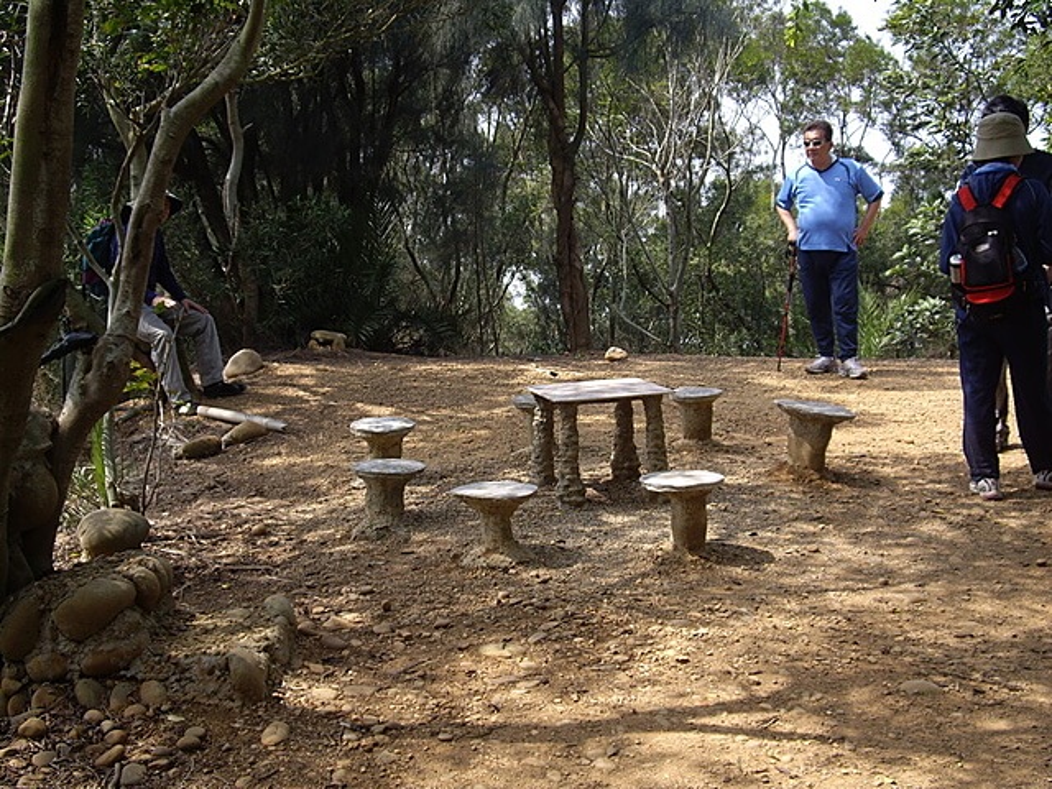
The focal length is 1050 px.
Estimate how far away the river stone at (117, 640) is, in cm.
330.3
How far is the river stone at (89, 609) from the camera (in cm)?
330.5
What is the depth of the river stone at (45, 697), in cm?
319.8
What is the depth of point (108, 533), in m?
4.21
